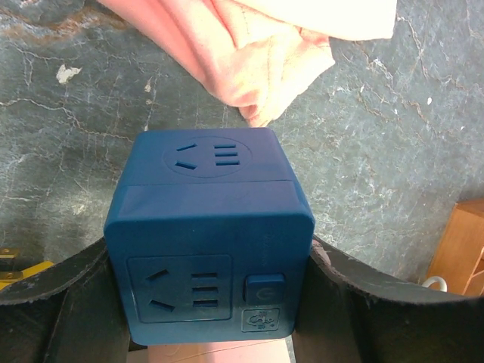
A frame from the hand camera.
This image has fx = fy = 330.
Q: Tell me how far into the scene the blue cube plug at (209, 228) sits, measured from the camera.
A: 0.090 meters
